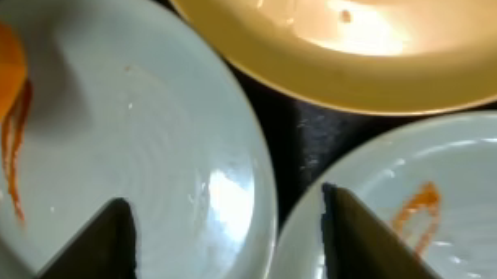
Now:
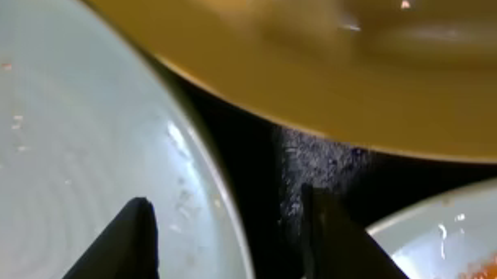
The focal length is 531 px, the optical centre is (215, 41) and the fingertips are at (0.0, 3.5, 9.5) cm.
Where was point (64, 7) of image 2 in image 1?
[173, 31]
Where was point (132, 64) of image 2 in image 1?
[215, 66]
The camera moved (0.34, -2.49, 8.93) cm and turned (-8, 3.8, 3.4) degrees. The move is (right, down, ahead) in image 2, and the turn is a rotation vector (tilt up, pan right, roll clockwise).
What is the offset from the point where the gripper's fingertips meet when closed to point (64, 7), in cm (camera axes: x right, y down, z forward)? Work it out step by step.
Match in image 1: (173, 31)
Lens distortion: small
Corrected for the turn = (173, 31) rotated by (8, -3.8, -3.4) degrees = (134, -41)
Parallax in x = 134 - 64 = 70 px
Pixels from centre = 134 - 215 = -81 px
Depth = (focal length * move right - pixels from centre * move ahead) / parallax = (531 * 0.34 - (-81) * 8.93) / 70 = (180.54 - (-723.33)) / 70 = 903.87 / 70 = 12.9 cm
Right of the camera = (x - centre x) * depth / focal length = (64 - 215) * 12.9 / 531 = -3.7 cm
Down from the camera = (y - centre y) * depth / focal length = (7 - 41) * 12.9 / 531 = -0.8 cm
Offset = (right, down, depth) - fingertips = (-3.7, -0.8, 12.9) - (0.0, 3.5, 9.5) = (-3.7, -4.3, 3.4) cm
Between the fingers? no
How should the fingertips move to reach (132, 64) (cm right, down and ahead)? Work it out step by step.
Match in image 1: (215, 66)
Lens distortion: small
Corrected for the turn = (215, 66) rotated by (8, -3.8, -3.4) degrees = (179, -7)
Parallax in y = -7 - 64 = -71 px
Pixels from centre = -7 - 41 = -48 px
Depth = (focal length * move down - pixels from centre * move ahead) / parallax = (531 * (-2.49) - (-48) * 8.93) / (-71) = (-1322.19 - (-428.64)) / (-71) = -893.55 / (-71) = 12.6 cm
Right of the camera = (x - centre x) * depth / focal length = (132 - 215) * 12.6 / 531 = -2.0 cm
Down from the camera = (y - centre y) * depth / focal length = (64 - 41) * 12.6 / 531 = 0.5 cm
Offset = (right, down, depth) - fingertips = (-2.0, 0.5, 12.6) - (0.0, 3.5, 9.5) = (-2.0, -3.0, 3.1) cm
Between the fingers? no
